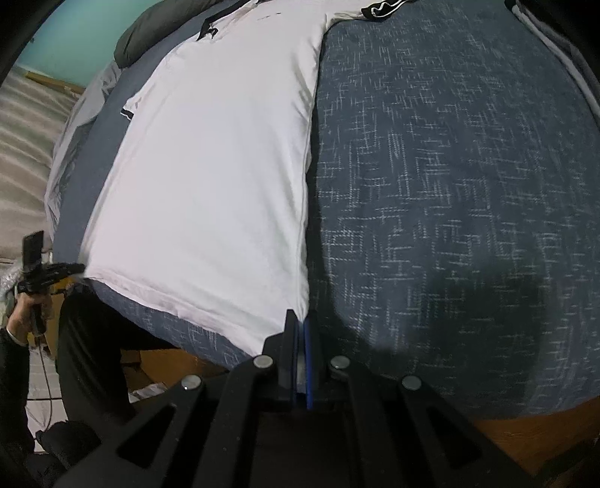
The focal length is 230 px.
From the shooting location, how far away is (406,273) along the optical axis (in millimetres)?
131

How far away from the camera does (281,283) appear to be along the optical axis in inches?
6.10

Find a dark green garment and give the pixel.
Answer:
[157, 33]

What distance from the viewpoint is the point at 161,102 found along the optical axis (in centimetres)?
32.8

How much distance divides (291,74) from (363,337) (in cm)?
25.7

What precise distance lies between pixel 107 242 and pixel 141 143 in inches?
7.50

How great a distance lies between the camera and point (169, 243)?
21.0 cm

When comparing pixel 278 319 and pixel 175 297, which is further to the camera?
pixel 175 297

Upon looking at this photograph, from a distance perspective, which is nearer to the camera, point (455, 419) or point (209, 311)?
point (455, 419)

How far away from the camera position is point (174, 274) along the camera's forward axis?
19.8 cm

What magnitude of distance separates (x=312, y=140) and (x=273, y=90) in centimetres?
9.0

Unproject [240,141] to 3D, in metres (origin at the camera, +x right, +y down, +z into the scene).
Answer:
(-0.056, -0.112, 0.197)

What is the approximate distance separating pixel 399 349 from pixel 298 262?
0.277 ft

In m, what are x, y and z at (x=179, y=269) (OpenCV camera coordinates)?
(-0.113, 0.011, 0.197)

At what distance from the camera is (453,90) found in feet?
0.415

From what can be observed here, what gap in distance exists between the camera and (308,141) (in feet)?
0.551

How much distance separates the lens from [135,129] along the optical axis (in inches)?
13.75

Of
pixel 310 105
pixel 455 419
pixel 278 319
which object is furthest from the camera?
pixel 310 105
